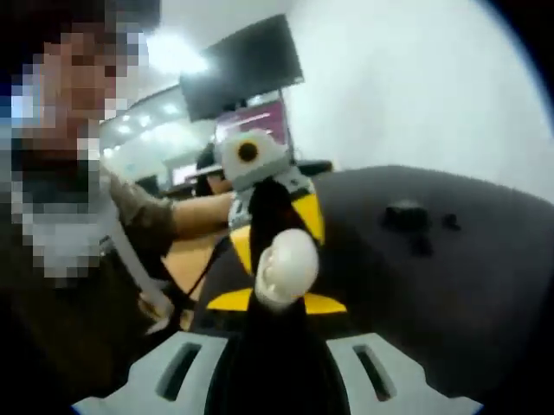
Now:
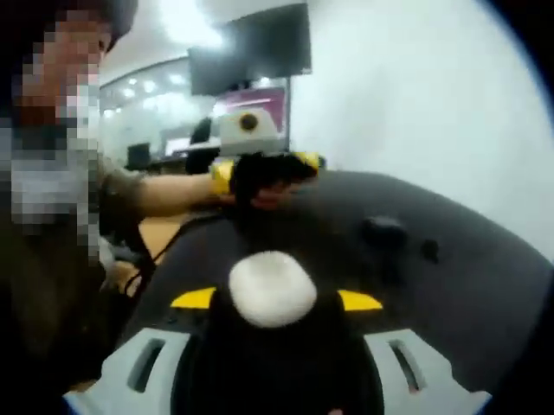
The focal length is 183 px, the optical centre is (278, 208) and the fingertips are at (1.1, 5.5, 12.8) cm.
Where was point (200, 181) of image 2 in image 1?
[226, 197]
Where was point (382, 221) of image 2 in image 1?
[404, 204]
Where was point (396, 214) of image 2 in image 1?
[415, 197]
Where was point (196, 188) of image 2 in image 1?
[224, 205]
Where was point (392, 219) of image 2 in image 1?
[412, 201]
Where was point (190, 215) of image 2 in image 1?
[219, 235]
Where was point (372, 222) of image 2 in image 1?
[396, 207]
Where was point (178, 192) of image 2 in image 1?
[209, 211]
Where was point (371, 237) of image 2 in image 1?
[398, 219]
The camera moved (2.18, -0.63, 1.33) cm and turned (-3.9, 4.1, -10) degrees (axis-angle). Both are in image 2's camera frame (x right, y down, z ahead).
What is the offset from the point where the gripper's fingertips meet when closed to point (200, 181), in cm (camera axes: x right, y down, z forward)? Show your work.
Same point in image 1: (226, 197)
Lens distortion: too large to triangulate
Depth ≈ 30.0 cm
Right of the camera ≈ -13.7 cm
Down from the camera ≈ -4.8 cm
From the fingertips = (right, down, depth) − fingertips = (-13.7, -4.8, 30.0) − (1.1, 5.5, 12.8) = (-14.8, -10.3, 17.2) cm
Would the fingertips close on that exact spot? no
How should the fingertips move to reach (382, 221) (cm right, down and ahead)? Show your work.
Same point in image 1: (404, 204)
Lens distortion: too large to triangulate
Depth ≈ 19.0 cm
Right of the camera ≈ 12.2 cm
Down from the camera ≈ 1.6 cm
From the fingertips = (right, down, depth) − fingertips = (12.2, 1.6, 19.0) − (1.1, 5.5, 12.8) = (11.1, -3.9, 6.2) cm
Would the fingertips close on that exact spot? no
